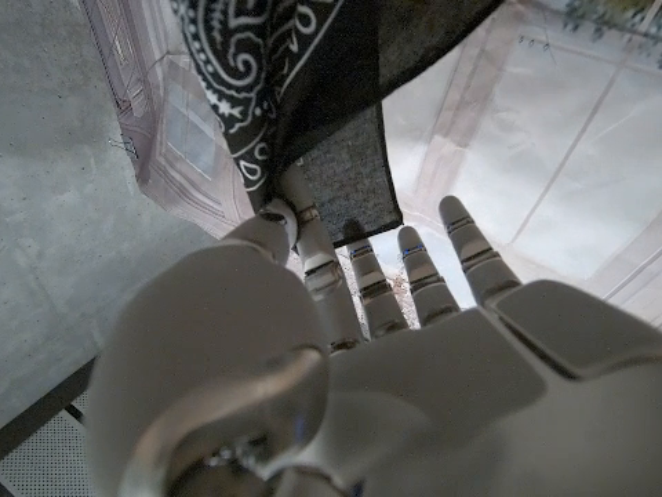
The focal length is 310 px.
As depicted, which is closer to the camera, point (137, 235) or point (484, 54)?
point (484, 54)

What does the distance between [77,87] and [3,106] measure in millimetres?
142

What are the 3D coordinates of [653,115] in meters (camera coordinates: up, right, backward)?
(0.089, 0.235, -0.209)

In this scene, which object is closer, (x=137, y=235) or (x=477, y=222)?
(x=477, y=222)

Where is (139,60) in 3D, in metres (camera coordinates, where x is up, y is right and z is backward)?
(0.329, -0.361, -0.621)

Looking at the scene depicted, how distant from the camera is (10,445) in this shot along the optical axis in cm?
96.2

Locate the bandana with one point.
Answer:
(290, 83)

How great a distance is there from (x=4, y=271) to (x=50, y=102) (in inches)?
15.35

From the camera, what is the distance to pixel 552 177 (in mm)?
256

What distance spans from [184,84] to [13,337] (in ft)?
2.74

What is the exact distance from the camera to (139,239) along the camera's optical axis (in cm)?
109.9

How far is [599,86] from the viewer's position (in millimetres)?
220

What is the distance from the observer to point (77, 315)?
1.02m

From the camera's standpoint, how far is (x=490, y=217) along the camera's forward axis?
306mm

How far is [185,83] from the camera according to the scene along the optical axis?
552 millimetres

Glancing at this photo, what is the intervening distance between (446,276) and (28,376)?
4.053ft

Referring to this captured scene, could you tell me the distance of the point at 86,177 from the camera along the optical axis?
0.86 m

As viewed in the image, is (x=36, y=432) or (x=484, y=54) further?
(x=36, y=432)
